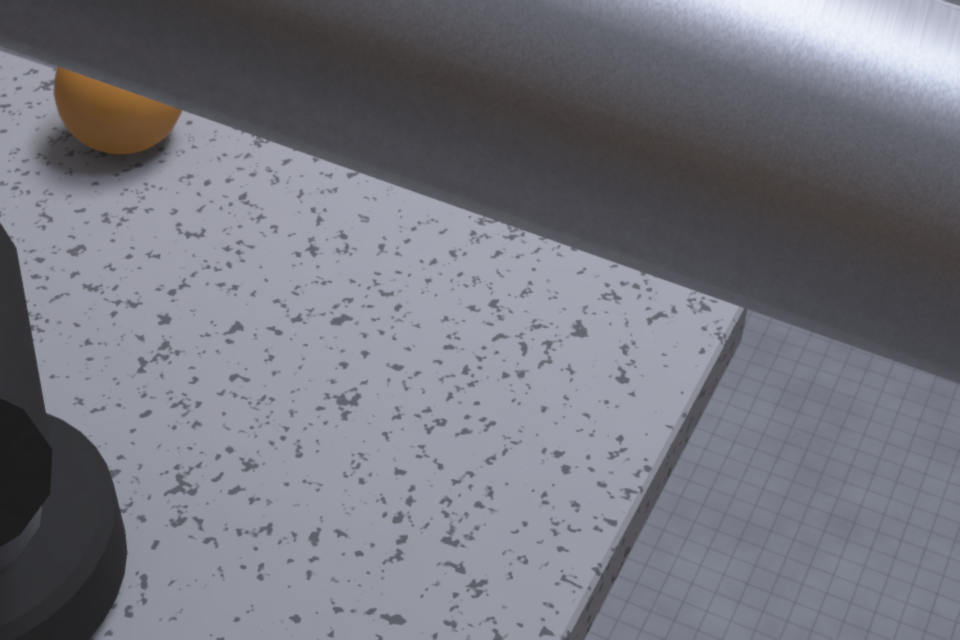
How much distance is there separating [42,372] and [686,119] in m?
0.413

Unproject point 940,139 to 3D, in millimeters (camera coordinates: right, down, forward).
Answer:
(78, -31, 251)

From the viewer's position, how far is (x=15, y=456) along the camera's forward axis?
434mm

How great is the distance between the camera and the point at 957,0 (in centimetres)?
208.8

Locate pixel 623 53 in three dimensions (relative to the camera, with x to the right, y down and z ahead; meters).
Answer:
(0.025, -0.047, 0.259)

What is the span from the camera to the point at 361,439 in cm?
58.2

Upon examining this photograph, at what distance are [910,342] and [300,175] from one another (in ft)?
1.531

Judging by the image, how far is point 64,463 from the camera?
1.725 ft

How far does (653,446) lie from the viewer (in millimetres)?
582

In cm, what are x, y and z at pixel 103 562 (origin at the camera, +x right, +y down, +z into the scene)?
(-12.9, 8.3, 50.4)

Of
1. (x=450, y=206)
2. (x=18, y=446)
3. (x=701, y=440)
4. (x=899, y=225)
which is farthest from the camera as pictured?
(x=701, y=440)

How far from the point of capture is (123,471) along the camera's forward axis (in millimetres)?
569

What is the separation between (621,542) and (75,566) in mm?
198

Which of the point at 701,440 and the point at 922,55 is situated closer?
the point at 922,55

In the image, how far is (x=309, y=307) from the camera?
636mm

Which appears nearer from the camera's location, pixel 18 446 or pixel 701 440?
pixel 18 446

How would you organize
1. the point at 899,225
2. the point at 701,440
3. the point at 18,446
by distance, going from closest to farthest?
1. the point at 899,225
2. the point at 18,446
3. the point at 701,440

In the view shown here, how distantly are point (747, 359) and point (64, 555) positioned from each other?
1.155 metres

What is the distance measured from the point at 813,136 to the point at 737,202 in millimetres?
17

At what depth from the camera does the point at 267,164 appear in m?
0.707

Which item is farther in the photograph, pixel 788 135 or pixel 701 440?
pixel 701 440

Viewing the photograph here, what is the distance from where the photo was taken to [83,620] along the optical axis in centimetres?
50.2

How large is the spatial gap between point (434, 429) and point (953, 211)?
0.355 metres
